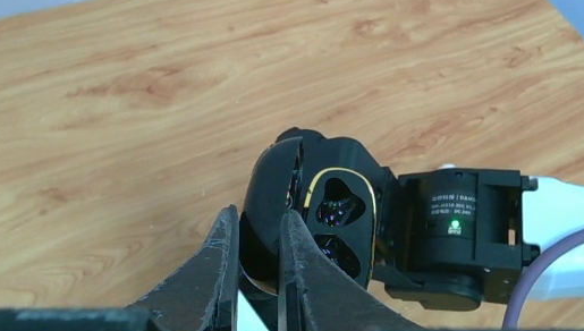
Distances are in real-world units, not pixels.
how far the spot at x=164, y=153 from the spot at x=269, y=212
Around 0.403m
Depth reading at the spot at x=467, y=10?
Around 0.770m
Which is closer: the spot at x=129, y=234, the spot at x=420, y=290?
The spot at x=420, y=290
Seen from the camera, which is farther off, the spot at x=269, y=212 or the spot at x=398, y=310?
The spot at x=398, y=310
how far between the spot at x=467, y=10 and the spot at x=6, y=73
Around 0.652m
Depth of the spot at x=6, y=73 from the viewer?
Around 0.516m
